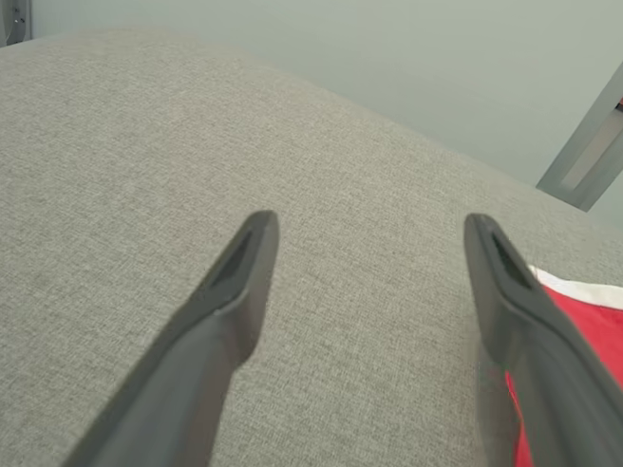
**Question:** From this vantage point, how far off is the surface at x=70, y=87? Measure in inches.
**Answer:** About 13.6 in.

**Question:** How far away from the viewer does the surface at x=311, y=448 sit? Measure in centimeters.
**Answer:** The depth is 19.8 cm.

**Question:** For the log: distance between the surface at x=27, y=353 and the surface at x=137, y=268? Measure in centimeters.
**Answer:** Estimated: 5.8 cm.

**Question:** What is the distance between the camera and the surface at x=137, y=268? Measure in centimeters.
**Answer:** It's 23.8 cm away.

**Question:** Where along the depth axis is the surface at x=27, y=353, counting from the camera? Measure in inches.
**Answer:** 7.8 in, roughly.

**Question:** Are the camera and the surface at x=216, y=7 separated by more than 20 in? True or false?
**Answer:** true

